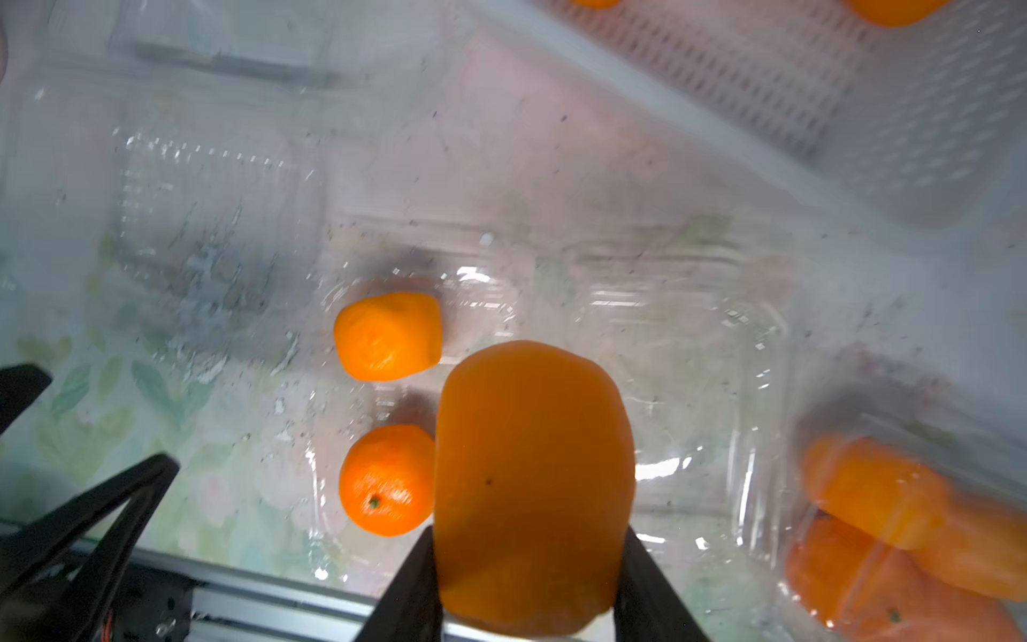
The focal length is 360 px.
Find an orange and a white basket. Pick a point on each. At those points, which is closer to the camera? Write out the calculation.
Orange: at (536, 446), depth ~ 8.0 cm
White basket: at (736, 74), depth ~ 26.6 cm
Compare the depths: 8.0 < 26.6
Closer to the camera: orange
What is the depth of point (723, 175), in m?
0.28
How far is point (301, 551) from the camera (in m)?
0.32
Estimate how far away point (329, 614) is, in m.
0.33
